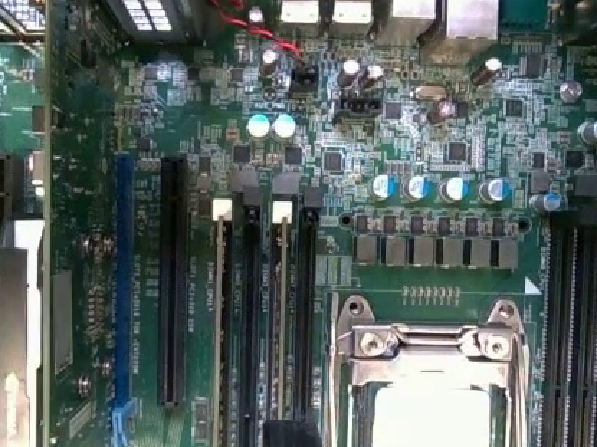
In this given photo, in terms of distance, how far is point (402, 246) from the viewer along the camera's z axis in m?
0.208

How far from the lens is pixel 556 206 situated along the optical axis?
213mm

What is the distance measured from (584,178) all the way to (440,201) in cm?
5.2

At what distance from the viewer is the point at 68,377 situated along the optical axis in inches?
5.75

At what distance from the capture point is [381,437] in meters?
0.204

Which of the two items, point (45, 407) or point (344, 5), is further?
point (344, 5)

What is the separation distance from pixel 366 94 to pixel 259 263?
7.3 centimetres

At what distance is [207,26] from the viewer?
0.681 ft

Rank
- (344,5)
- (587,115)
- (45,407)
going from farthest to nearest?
(587,115)
(344,5)
(45,407)

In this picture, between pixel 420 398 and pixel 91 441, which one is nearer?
pixel 91 441

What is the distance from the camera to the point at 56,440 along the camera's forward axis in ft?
0.451

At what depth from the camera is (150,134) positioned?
0.208m

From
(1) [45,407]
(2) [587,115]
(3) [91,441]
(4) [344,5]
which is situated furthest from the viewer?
(2) [587,115]

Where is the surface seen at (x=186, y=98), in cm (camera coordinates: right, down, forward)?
(-4.1, -4.6, 20.9)

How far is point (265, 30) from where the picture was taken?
207 mm

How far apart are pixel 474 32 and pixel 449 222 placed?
6.5 centimetres

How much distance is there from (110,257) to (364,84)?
10.8cm

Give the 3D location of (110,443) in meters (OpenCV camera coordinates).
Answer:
(-0.066, 0.077, 0.187)

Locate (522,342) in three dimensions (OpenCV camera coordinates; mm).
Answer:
(83, 45, 215)

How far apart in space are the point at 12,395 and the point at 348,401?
119 mm

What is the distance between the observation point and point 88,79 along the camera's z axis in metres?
0.162

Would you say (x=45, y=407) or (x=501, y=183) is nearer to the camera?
(x=45, y=407)

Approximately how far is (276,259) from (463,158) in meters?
0.079
